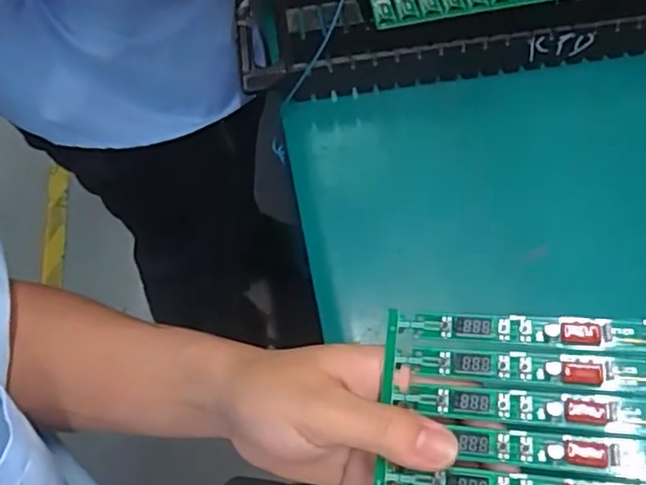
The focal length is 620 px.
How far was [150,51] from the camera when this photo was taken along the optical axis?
1.419ft

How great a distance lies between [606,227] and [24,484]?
349 mm

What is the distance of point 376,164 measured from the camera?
1.416 ft

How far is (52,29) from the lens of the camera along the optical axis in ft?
1.286

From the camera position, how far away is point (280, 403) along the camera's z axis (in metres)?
0.283

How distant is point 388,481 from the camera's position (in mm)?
270

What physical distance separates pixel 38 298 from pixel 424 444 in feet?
0.888

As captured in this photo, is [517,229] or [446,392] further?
[517,229]

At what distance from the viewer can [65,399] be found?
0.382 metres

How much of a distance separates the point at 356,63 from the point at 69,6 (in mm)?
186

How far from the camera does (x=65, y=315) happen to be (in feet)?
1.286

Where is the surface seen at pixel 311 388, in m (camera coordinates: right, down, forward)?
(-0.005, 0.065, 0.283)

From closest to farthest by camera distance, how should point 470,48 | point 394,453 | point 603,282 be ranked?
point 394,453, point 603,282, point 470,48

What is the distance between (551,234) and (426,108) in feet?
0.416

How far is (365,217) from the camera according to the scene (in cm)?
42.4

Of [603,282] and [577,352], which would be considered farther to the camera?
[603,282]

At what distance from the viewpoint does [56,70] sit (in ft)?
1.346

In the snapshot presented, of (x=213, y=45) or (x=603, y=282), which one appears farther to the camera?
(x=213, y=45)

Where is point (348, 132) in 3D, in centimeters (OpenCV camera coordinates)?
(1.9, -7.9, 44.5)

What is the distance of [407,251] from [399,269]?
1.3 centimetres

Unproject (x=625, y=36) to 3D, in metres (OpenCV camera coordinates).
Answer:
(0.216, -0.147, 0.434)

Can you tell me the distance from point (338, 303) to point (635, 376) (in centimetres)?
19.3

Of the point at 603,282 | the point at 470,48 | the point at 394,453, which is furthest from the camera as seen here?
the point at 470,48
